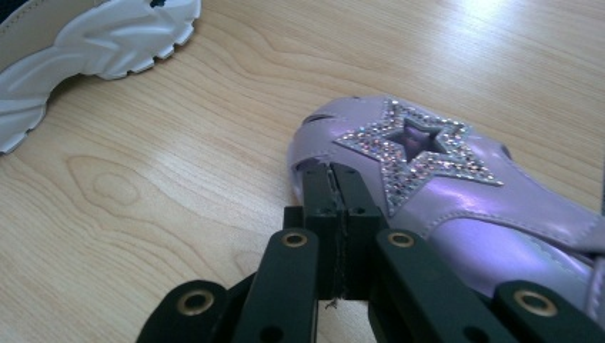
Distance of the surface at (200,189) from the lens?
0.146m

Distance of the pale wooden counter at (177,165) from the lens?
0.152m

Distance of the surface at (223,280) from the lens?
0.125m

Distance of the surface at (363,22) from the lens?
0.213m

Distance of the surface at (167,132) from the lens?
0.161m

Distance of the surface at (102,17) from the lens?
0.153m

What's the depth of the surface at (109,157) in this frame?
0.153m

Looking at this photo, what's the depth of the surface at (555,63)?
0.197m

